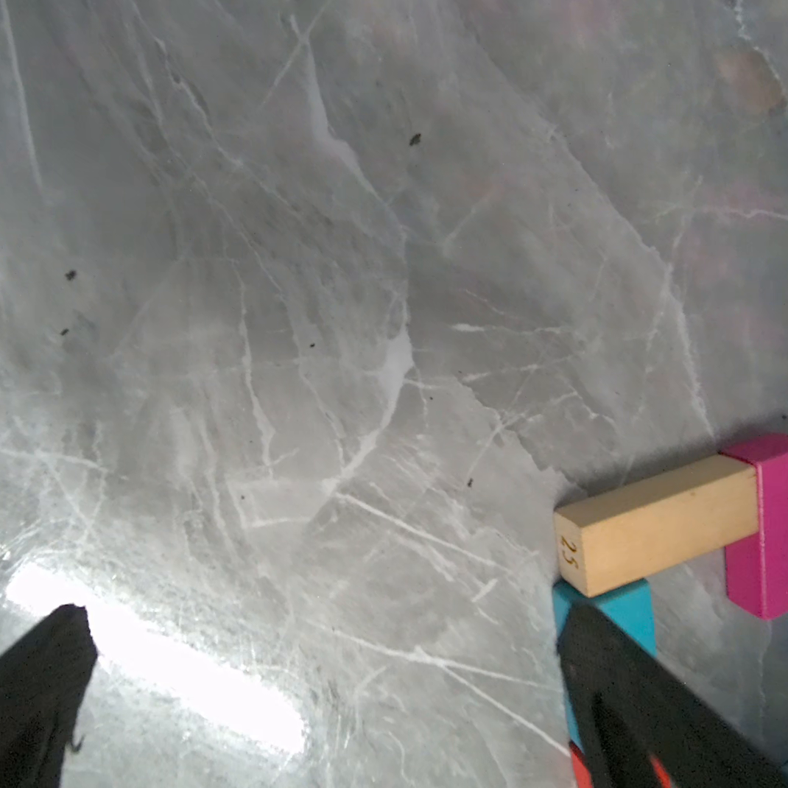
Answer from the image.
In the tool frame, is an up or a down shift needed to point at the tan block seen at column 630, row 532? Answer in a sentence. To aim directly at the tan block seen at column 630, row 532, the end effector must shift, in its own frame, down.
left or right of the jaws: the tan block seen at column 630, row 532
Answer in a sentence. Horizontally, the tan block seen at column 630, row 532 is offset from the gripper to the right.
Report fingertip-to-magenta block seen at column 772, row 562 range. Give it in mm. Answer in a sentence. The Euclidean distance from the gripper fingertips to the magenta block seen at column 772, row 562 is 188 millimetres.
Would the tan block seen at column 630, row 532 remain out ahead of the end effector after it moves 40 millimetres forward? Yep
